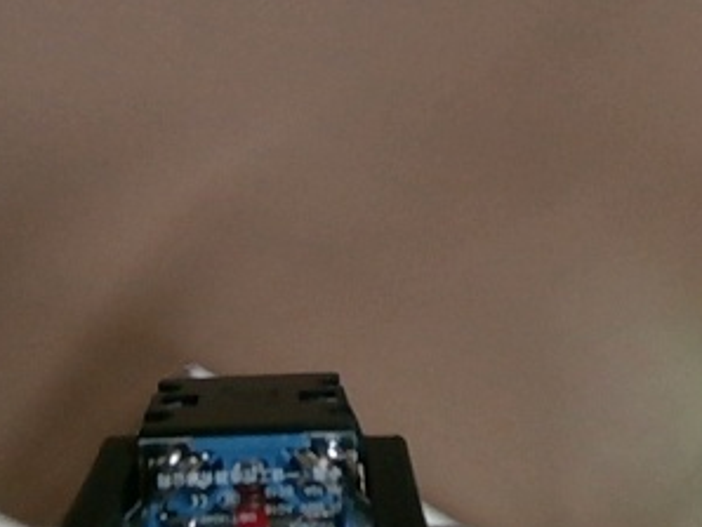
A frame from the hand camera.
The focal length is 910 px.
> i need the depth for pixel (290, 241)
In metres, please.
Approximately 0.547 m.
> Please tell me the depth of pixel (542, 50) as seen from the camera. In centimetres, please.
Estimated at 54.4 cm.
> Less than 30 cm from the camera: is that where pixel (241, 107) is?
no
